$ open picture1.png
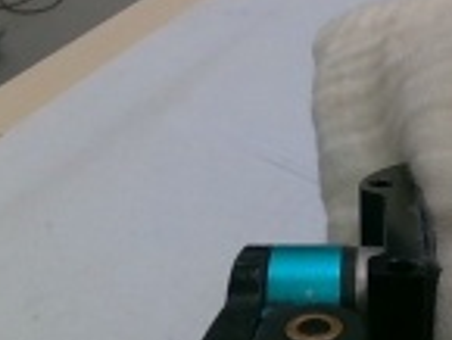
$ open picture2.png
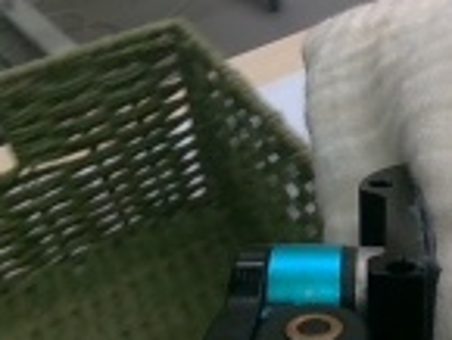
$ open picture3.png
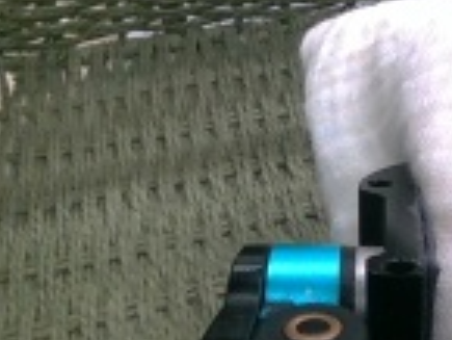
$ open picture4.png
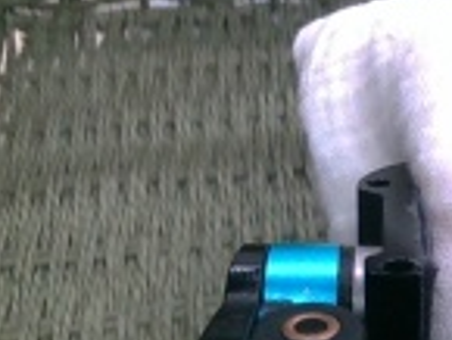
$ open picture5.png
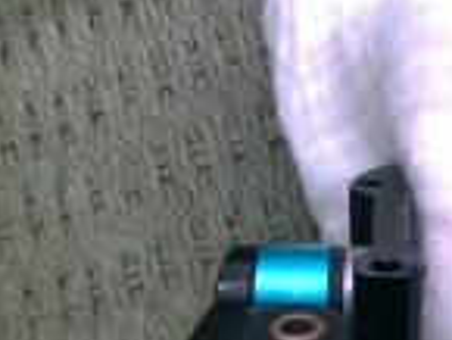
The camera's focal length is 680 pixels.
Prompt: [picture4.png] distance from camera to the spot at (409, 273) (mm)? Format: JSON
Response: {"answer_mm": 77}

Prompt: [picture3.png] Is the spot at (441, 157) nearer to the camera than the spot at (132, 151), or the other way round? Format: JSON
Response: {"answer": "spot at (441, 157)"}

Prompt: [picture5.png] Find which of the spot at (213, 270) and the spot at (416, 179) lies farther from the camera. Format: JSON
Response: {"answer": "spot at (213, 270)"}

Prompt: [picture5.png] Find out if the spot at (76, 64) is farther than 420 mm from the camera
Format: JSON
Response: {"answer": false}

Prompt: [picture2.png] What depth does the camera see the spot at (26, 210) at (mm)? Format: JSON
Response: {"answer_mm": 354}

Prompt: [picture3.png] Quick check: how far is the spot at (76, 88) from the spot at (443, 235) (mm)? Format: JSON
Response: {"answer_mm": 248}

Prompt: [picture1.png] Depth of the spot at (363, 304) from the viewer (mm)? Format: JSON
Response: {"answer_mm": 82}

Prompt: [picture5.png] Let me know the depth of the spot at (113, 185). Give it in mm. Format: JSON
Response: {"answer_mm": 193}

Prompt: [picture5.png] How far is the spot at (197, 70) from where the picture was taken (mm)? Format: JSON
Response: {"answer_mm": 190}

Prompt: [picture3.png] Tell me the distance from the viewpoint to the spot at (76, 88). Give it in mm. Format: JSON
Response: {"answer_mm": 321}

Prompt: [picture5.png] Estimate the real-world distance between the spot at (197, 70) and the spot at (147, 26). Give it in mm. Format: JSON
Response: {"answer_mm": 20}

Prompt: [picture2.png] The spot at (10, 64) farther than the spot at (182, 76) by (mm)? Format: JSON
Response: {"answer_mm": 1431}

